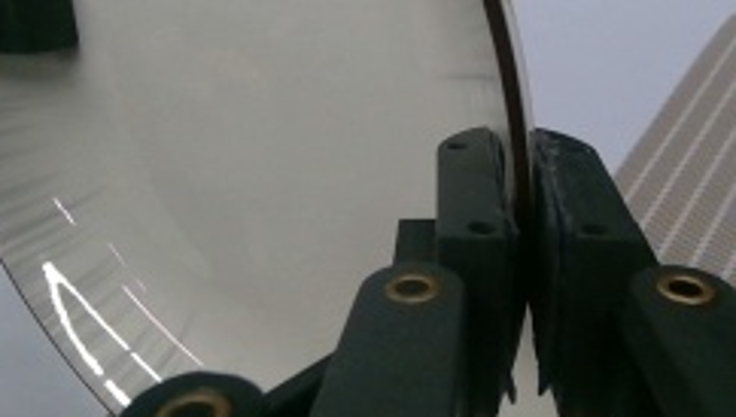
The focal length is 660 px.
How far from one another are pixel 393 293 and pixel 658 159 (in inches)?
9.67

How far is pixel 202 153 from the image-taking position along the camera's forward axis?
0.17m

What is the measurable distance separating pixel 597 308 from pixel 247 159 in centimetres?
11.1

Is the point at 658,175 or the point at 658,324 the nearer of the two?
the point at 658,324

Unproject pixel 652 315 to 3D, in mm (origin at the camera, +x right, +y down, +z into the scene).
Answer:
(28, 11, 63)

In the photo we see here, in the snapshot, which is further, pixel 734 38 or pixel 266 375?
pixel 734 38

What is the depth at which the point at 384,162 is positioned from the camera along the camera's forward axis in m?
0.14

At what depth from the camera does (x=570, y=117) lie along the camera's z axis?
0.32 metres

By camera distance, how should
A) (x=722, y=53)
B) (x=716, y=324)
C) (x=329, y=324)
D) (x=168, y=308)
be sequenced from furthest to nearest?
(x=722, y=53) > (x=168, y=308) > (x=329, y=324) > (x=716, y=324)

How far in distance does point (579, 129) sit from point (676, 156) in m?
0.05

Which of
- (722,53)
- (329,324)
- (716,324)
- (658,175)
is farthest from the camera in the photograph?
(722,53)

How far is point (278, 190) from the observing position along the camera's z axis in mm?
165

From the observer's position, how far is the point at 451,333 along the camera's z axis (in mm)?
63

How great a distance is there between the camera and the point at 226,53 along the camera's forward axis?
163 mm

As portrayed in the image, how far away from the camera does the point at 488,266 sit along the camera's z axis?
0.247ft

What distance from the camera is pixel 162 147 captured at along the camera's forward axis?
0.18 meters

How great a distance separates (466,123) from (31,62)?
0.13 metres

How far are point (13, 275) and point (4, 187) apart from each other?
0.079ft

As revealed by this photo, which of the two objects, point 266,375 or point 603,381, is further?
point 266,375

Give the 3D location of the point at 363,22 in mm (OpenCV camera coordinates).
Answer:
(-1, -37, 130)

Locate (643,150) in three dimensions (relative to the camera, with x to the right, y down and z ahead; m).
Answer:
(0.125, -0.026, 0.286)

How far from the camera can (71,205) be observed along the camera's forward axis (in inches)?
7.56

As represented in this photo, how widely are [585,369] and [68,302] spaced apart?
15.7 centimetres
